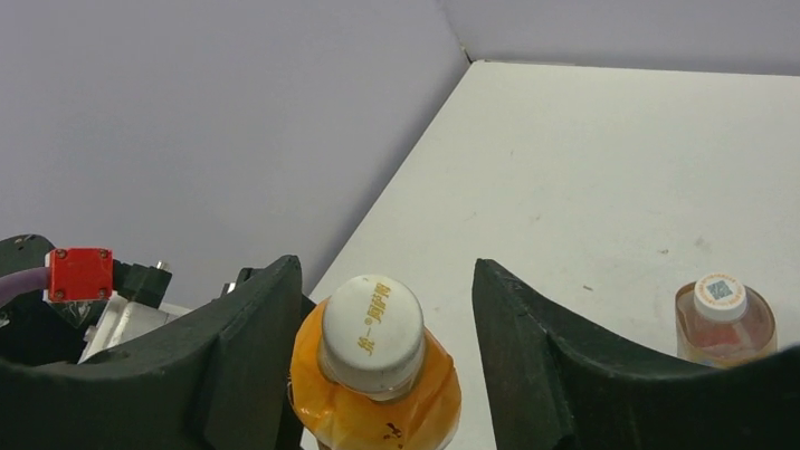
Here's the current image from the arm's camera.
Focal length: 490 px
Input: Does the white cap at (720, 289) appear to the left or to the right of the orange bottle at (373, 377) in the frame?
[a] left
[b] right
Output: b
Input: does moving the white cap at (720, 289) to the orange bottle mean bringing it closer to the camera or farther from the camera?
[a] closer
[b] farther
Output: a
